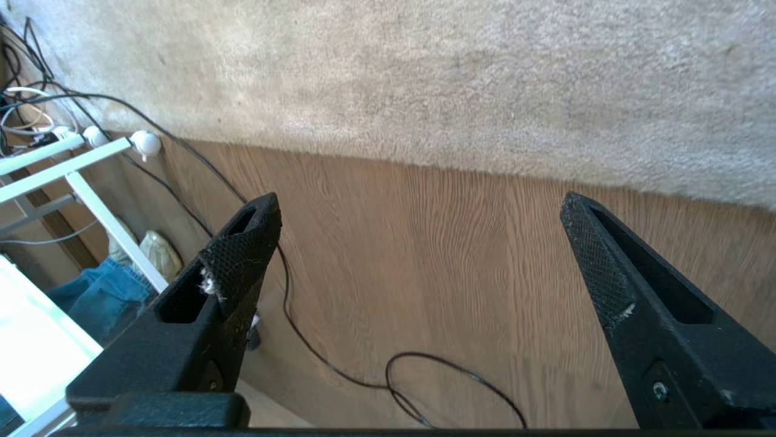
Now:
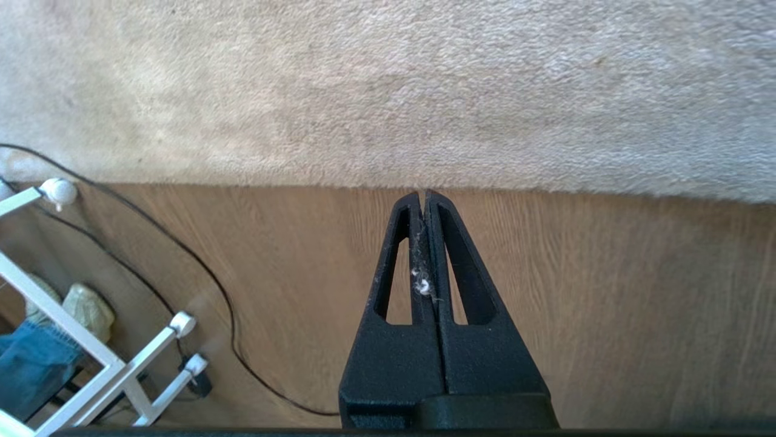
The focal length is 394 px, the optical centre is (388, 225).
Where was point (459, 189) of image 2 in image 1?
[536, 178]
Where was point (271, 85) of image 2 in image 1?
[353, 54]
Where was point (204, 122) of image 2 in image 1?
[283, 87]
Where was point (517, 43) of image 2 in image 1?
[630, 23]
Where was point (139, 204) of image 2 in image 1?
[213, 162]
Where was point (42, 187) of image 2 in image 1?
[132, 138]
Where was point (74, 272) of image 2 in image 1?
[151, 219]
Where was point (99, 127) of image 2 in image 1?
[185, 85]
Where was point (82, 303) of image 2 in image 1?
[154, 249]
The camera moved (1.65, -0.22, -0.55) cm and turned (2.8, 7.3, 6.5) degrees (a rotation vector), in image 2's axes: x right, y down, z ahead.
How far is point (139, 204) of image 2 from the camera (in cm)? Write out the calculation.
Same point in image 1: (213, 162)
Lens distortion: small
Without the rotation = (213, 162) rotated by (-2.8, -7.3, -6.5) degrees = (145, 202)
Disparity in x = 145 - 139 = 6 px, too small to triangulate
Depth: about 67.1 cm
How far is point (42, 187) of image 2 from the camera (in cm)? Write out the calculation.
Same point in image 1: (132, 138)
Lens distortion: small
Without the rotation = (132, 138) rotated by (-2.8, -7.3, -6.5) degrees = (48, 185)
Disparity in x = 48 - 42 = 6 px, too small to triangulate
Depth: about 71.2 cm
